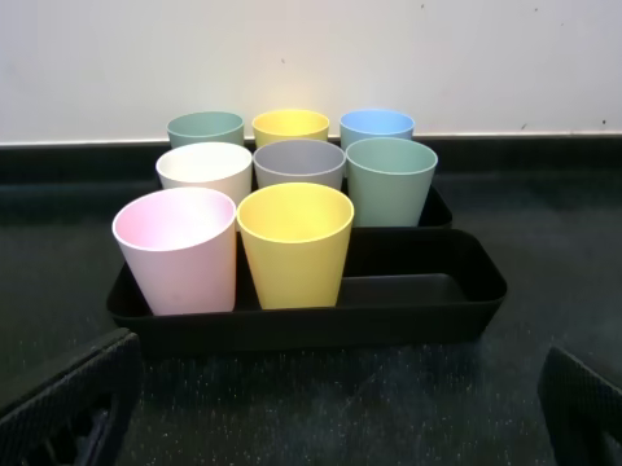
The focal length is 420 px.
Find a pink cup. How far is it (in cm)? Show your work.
Position in the image: (174, 227)
Edge pixels: (174, 189), (174, 313)
Size in the image = 313 − 189 = 124 px
Physical size ≈ 8.5 cm
Distance from the camera = focal length × physical size / size in the image = 420 × 8.5 / 124 = 28.8 cm
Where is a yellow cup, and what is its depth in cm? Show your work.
Position in the image: (294, 215)
Edge pixels: (295, 183), (295, 307)
Size in the image = 307 − 183 = 124 px
Physical size ≈ 8.8 cm
Distance from the camera = focal length × physical size / size in the image = 420 × 8.8 / 124 = 29.8 cm
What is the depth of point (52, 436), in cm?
6.8
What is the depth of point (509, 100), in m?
0.48
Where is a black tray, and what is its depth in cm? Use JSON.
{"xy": [424, 285], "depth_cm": 34.2}
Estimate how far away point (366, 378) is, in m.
0.27
